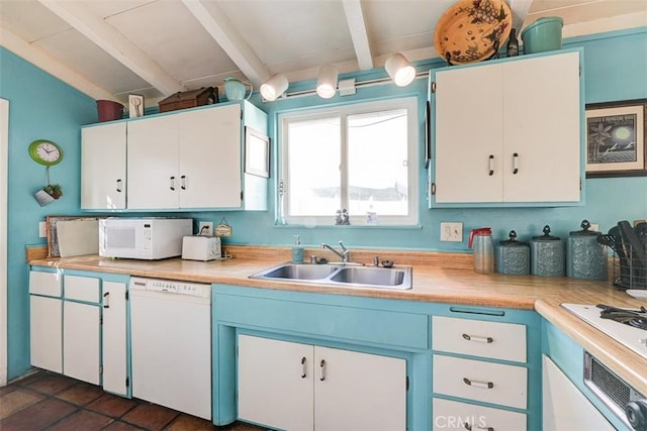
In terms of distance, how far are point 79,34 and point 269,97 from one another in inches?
58.9

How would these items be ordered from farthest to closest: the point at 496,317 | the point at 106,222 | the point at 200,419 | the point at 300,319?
the point at 106,222 > the point at 200,419 > the point at 300,319 > the point at 496,317

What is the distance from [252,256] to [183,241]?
534 mm

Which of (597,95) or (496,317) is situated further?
(597,95)

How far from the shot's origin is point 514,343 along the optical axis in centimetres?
111

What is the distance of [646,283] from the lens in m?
1.14

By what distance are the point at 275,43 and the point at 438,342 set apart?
80.2 inches

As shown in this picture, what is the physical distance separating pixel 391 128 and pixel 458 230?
84cm

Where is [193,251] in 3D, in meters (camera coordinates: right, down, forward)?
(-0.99, 0.28, 2.09)

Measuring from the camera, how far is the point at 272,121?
2191mm

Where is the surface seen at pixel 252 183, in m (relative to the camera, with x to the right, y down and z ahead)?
(-0.52, -0.23, 2.00)

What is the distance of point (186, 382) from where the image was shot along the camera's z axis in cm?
159

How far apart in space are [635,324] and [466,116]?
1.09m

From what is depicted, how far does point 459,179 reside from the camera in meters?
1.50

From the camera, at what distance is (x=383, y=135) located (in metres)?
2.01

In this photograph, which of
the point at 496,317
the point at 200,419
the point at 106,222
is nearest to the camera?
the point at 496,317

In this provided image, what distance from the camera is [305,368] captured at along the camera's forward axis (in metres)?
1.41

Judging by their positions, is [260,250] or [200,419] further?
[260,250]

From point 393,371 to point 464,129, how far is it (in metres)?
1.28

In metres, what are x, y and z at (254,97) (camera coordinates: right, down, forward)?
(-0.55, -0.95, 2.20)

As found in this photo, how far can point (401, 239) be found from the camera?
190 cm

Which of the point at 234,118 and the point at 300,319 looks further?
the point at 234,118

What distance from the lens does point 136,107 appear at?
7.43 feet
